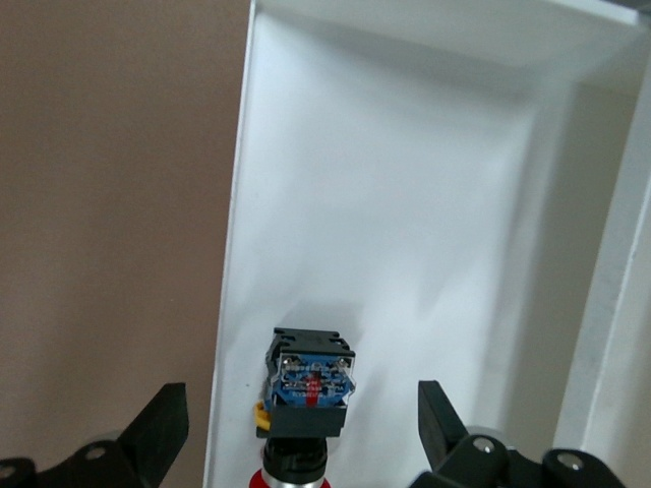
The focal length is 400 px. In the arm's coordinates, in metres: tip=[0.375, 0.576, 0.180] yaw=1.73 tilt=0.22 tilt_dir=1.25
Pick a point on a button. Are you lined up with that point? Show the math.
Button: pixel (307, 387)
Spot straight below the gripper: (296, 367)
Offset right in the picture ≈ 0.005 m
Offset up in the picture ≈ -0.011 m
Picture right, in the arm's axes = (cos(yaw), sin(yaw)) = (cos(1.73), sin(1.73)) = (-0.159, 0.987)
Picture up, in the arm's axes = (-sin(yaw), cos(yaw)) = (-0.987, -0.159)
Move = offset right * picture right + offset up * picture up = 0.005 * (-0.159, 0.987) + (-0.011) * (-0.987, -0.159) = (0.010, 0.007) m
Target = tip + move = (0.375, 0.576) + (0.010, 0.007) = (0.385, 0.583) m
Length of the move = sqrt(0.010^2 + 0.007^2) = 0.012 m
Lined up (within 0.02 m)? 0.012 < 0.02, so yes
